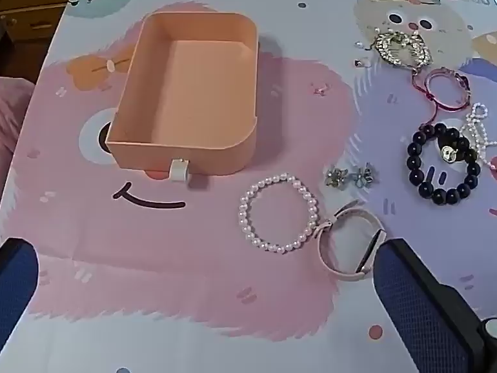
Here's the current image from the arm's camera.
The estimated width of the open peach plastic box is 0.141 metres.
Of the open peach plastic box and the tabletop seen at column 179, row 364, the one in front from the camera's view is the tabletop.
